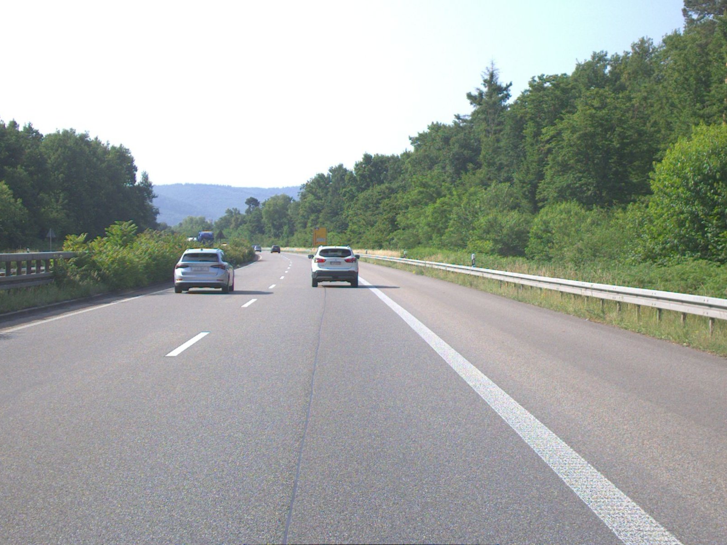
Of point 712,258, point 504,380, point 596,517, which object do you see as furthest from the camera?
point 712,258

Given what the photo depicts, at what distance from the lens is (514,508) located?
9134 millimetres

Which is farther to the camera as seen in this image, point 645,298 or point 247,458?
point 645,298

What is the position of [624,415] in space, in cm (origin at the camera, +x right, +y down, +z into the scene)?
(242, 132, 1445)

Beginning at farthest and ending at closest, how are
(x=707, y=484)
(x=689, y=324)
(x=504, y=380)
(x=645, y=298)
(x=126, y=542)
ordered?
1. (x=645, y=298)
2. (x=689, y=324)
3. (x=504, y=380)
4. (x=707, y=484)
5. (x=126, y=542)

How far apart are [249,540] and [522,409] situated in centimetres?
700

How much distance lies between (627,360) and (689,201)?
1898 cm

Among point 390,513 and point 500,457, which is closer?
point 390,513

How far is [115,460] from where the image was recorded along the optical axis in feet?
36.8

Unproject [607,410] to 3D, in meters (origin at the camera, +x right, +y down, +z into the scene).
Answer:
(2.32, 1.30, 14.84)

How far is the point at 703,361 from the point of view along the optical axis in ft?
69.9

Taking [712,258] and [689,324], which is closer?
[689,324]

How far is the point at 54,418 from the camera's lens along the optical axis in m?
14.0

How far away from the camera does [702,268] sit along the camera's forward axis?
33255 mm

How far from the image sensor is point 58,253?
42.0 metres

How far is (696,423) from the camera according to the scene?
1385 centimetres

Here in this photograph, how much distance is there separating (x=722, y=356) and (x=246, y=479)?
13.5 metres

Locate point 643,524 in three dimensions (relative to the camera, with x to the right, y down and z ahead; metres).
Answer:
(1.58, 1.41, 8.78)

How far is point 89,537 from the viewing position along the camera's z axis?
8216 millimetres

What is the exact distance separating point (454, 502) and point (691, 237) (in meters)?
30.1

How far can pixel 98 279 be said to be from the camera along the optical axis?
4452cm

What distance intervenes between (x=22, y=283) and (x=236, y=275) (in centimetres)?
1348

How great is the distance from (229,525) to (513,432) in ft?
15.5
